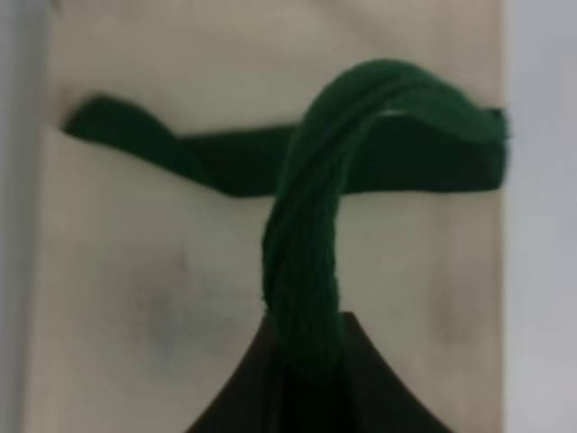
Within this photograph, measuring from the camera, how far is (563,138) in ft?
1.181

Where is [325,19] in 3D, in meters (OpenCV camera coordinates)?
(0.024, -0.123, 0.350)

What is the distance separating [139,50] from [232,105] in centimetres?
6.7

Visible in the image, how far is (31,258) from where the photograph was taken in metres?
0.335

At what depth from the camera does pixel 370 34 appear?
0.352m

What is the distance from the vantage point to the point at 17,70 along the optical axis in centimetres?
34.2

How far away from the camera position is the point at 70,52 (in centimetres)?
34.1

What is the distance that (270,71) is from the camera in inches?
13.59

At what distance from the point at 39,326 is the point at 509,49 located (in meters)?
0.345

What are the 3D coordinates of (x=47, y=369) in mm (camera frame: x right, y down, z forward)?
(-144, 93, 332)

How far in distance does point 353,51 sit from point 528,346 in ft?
0.717

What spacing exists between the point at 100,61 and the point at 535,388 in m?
0.341

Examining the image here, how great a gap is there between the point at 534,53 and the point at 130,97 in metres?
0.263

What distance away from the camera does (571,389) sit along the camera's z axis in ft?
1.156

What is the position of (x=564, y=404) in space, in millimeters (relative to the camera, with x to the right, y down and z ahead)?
(176, 122, 352)

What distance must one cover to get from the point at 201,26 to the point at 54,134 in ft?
0.368

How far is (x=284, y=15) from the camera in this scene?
34.8 centimetres

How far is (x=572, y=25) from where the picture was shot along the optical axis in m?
0.366
